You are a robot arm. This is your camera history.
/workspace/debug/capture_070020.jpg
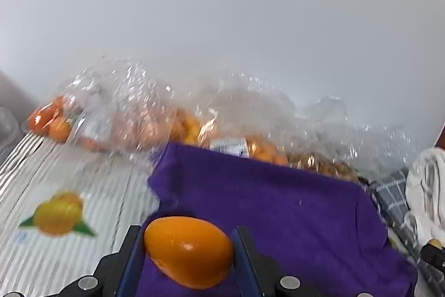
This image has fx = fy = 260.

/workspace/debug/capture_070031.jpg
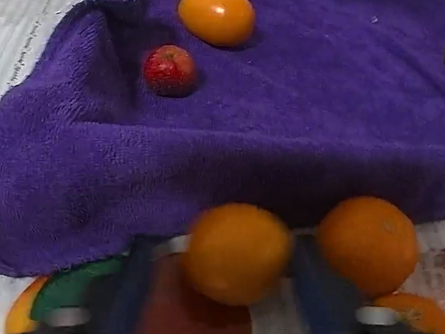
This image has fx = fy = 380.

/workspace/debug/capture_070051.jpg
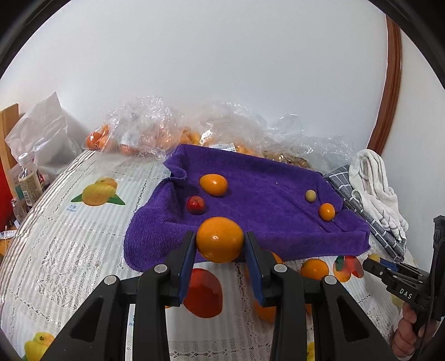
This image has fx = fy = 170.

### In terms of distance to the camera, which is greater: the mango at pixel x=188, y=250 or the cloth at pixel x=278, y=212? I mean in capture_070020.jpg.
the cloth

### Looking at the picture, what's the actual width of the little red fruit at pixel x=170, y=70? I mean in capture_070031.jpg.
24 mm

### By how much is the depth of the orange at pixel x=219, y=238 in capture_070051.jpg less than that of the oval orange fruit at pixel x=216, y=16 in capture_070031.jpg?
83 mm

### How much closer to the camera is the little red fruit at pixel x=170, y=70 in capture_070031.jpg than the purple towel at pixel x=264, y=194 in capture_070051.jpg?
130 mm

